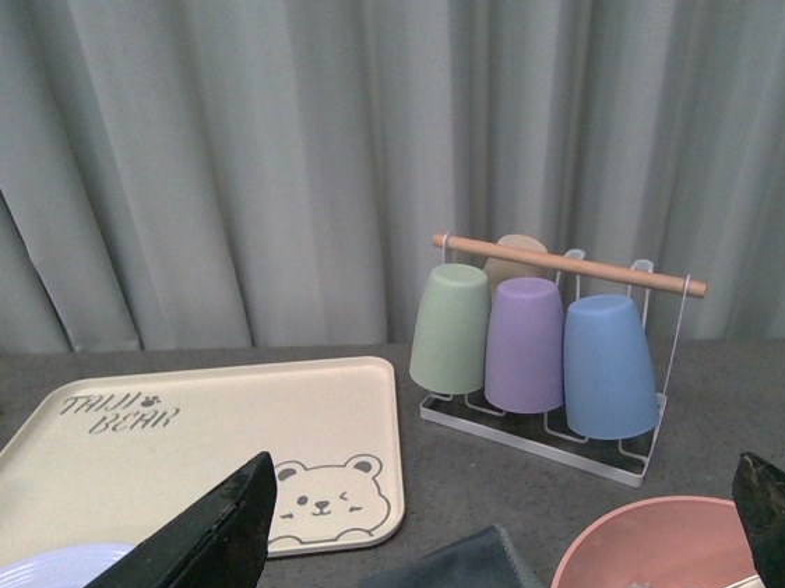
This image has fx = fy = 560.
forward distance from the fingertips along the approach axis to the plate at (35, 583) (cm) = 17.3
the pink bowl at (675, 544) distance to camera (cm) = 36.8
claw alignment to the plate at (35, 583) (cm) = left 29.8; down 27.1
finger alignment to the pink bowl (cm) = right 14.2; down 23.1
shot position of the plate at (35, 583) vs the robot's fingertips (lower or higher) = lower
